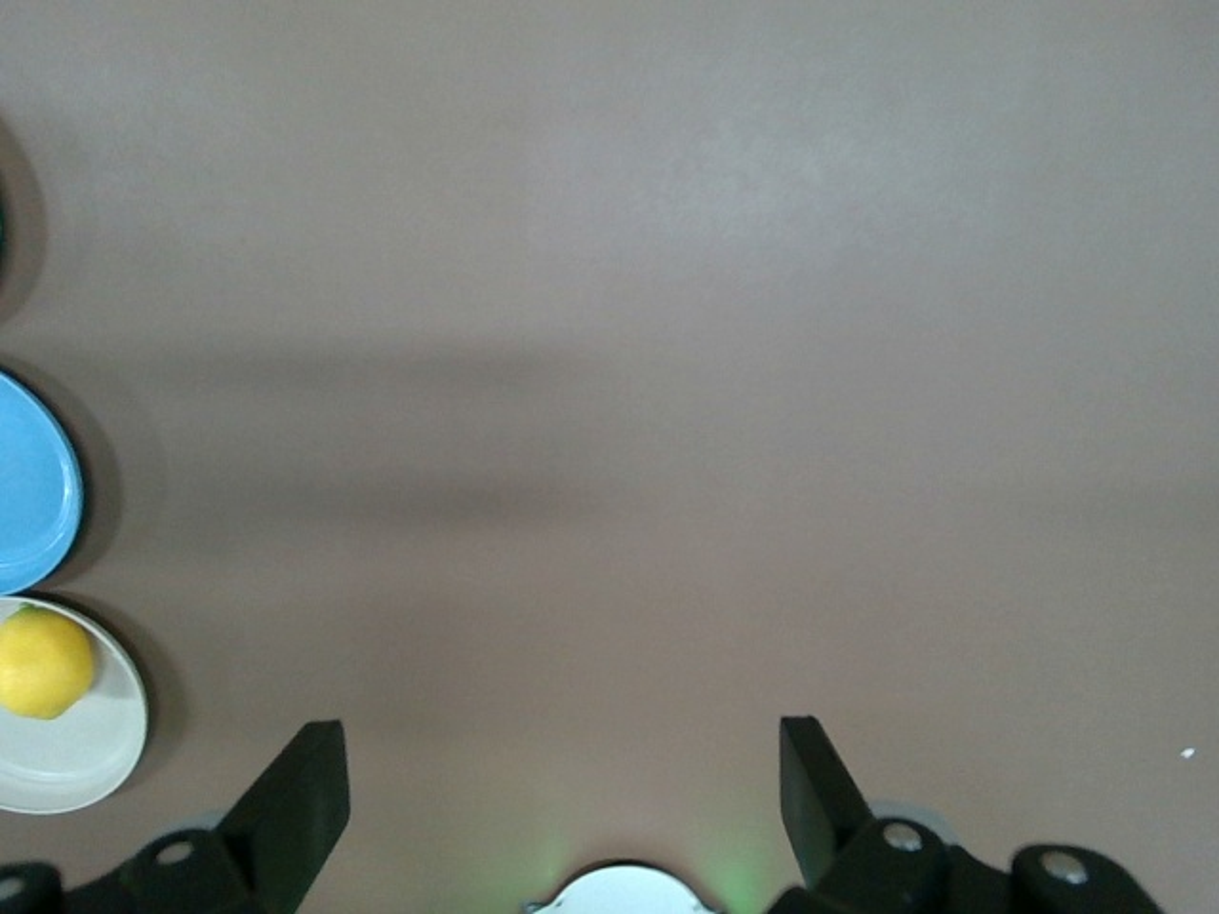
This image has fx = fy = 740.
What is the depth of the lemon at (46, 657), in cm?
57.6
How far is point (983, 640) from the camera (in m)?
0.603
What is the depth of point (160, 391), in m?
0.562
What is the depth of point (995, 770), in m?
0.632
